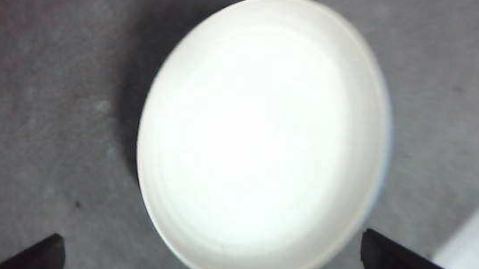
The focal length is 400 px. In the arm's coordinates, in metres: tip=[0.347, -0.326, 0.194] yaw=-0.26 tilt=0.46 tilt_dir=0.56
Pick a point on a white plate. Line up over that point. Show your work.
White plate: at (266, 137)
Going straight down, the gripper lands at: (145, 185)
Gap right in the image ≈ 0.096 m
Gap up in the image ≈ 0.031 m
Image right, in the arm's axes = (cos(yaw), sin(yaw)) = (cos(-0.26), sin(-0.26)) = (0.966, -0.257)
Image up, in the arm's axes = (-sin(yaw), cos(yaw)) = (0.257, 0.966)
Move = gap right · image right + gap up · image up = 0.096 · (0.966, -0.257) + 0.031 · (0.257, 0.966) = (0.101, 0.005) m
Goal = tip + move = (0.347, -0.326) + (0.101, 0.005) = (0.448, -0.321) m
Length of the move = √(0.101² + 0.005²) = 0.101 m
Lined up before the move (within 0.02 m)? 0.101 ≥ 0.02, so no
